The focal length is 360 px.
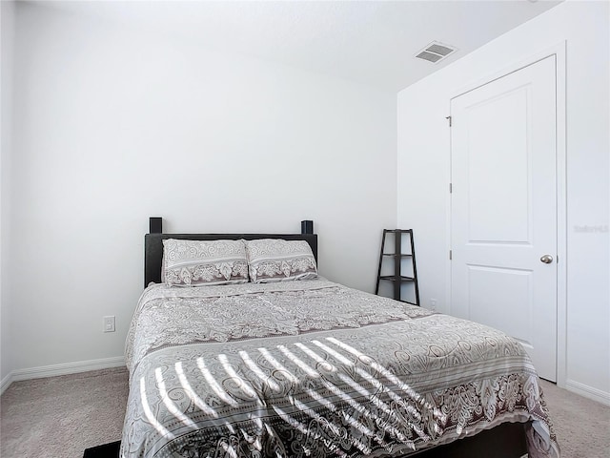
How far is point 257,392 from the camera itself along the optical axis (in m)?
0.94

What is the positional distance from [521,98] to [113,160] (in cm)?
310

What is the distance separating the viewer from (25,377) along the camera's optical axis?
2.42m

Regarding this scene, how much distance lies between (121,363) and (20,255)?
1028mm

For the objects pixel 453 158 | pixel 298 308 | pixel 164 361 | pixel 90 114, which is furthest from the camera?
pixel 453 158

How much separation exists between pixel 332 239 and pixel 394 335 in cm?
222

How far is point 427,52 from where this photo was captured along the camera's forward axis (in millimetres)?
3068

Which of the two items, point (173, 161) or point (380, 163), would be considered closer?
point (173, 161)

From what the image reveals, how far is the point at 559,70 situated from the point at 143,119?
3.02 m

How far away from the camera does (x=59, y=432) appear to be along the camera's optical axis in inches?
69.8

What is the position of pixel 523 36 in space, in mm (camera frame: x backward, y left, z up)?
(-2670, -1629, 1430)

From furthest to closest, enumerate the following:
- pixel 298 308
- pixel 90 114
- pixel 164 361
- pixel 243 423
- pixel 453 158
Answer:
pixel 453 158, pixel 90 114, pixel 298 308, pixel 164 361, pixel 243 423

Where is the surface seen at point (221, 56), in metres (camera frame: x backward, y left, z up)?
(-3.07, 0.71, 1.47)

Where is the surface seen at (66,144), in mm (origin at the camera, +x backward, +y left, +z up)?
(-2566, 1709, 604)

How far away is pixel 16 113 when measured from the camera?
244cm

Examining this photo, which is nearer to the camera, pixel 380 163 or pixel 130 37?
pixel 130 37

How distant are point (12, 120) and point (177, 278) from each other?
5.06 ft

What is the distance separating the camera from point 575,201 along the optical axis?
92.7 inches

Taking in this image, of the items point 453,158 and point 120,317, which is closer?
point 120,317

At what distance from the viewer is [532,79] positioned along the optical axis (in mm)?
2615

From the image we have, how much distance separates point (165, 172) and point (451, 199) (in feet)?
8.21

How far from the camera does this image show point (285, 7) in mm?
2465

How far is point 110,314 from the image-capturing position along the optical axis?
2662 mm
